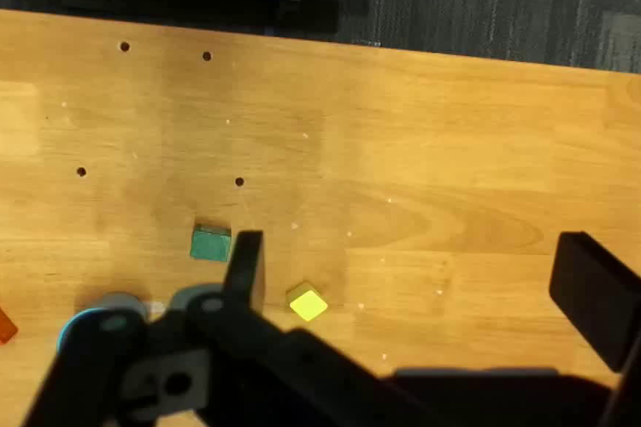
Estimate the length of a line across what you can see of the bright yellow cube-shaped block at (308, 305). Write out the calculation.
Physical size ≈ 3.8 cm
Edge pixels: (295, 287), (317, 316)
Size in pixels = sqrt((317 - 295)^2 + (316 - 287)^2) = 36 px
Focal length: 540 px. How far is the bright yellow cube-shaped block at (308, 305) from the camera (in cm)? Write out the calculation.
Distance from the camera = focal length * physical size / size in pixels = 540 * 3.8 / 36 = 57.0 cm
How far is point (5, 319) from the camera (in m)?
0.541
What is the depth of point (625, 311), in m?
0.127
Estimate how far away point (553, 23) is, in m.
1.391
